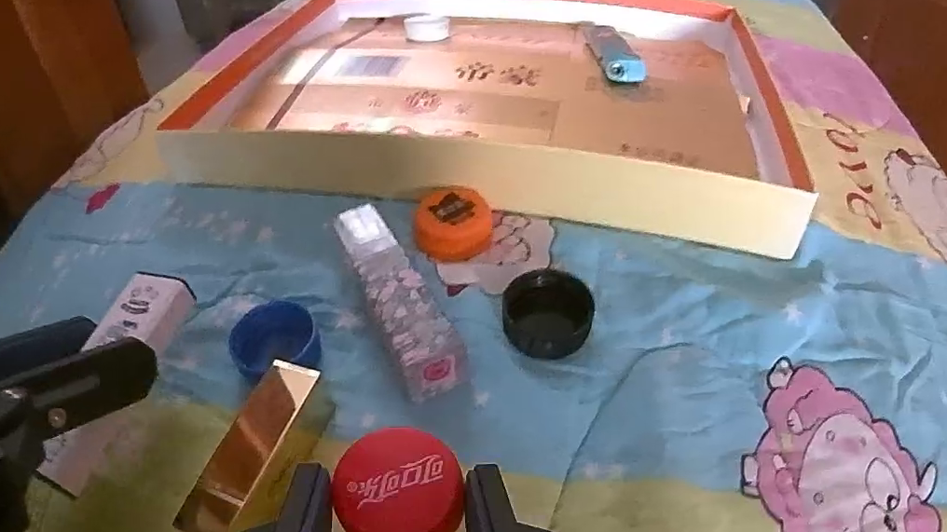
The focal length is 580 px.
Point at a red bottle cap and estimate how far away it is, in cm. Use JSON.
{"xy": [394, 485], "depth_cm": 12.1}
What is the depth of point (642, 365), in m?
0.17
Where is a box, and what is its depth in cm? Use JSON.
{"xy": [151, 309], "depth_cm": 16.9}
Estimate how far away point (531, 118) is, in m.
0.27
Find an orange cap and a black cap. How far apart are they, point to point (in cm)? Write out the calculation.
Orange cap: at (451, 221), depth ≈ 21.3 cm
Black cap: at (544, 305), depth ≈ 18.5 cm
Offset across the image ≈ 4.3 cm
Depth offset = 21.3 − 18.5 = 2.8 cm
Distance = √(offset across the image² + depth offset²) = √(4.3² + 2.8²) = 5.1 cm
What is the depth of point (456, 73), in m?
0.30
